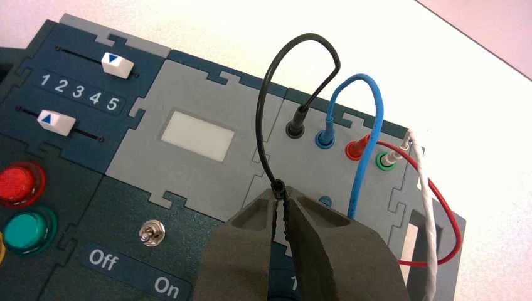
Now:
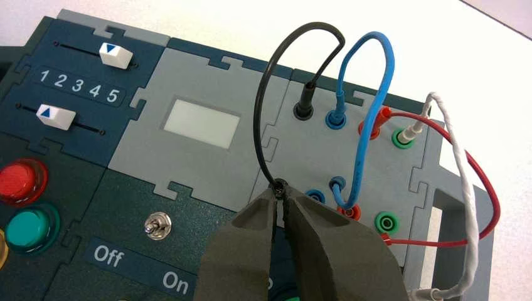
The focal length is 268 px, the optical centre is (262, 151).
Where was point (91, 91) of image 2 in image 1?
[91, 98]
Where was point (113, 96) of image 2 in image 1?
[112, 105]
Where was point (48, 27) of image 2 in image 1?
[50, 32]
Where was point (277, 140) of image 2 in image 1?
[269, 156]
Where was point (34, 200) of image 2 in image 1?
[32, 202]
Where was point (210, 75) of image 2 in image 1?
[208, 89]
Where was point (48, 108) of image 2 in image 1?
[49, 114]
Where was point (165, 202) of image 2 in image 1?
[160, 211]
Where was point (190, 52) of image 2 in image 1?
[190, 65]
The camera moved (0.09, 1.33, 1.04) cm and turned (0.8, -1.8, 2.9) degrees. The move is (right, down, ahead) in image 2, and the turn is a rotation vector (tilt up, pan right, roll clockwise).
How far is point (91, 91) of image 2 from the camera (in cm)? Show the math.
In image 1: (91, 98)
Lens distortion: small
Without the rotation = (91, 98) rotated by (-0.8, 1.8, -2.9) degrees = (101, 111)
Disparity in y = 111 - 91 = 20 px
Pixels from centre = 111 - 151 = -40 px
Depth = (focal length * move down - pixels from centre * move ahead) / disparity = (268 * 1.33 - (-40) * 1.04) / 20 = (356.44 - (-41.6)) / 20 = 398.04 / 20 = 19.9 cm
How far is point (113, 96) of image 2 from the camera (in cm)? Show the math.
In image 1: (112, 105)
Lens distortion: small
Without the rotation = (112, 105) rotated by (-0.8, 1.8, -2.9) degrees = (121, 117)
Disparity in y = 117 - 96 = 21 px
Pixels from centre = 117 - 151 = -34 px
Depth = (focal length * move down - pixels from centre * move ahead) / disparity = (268 * 1.33 - (-34) * 1.04) / 21 = (356.44 - (-35.36)) / 21 = 391.8 / 21 = 18.7 cm
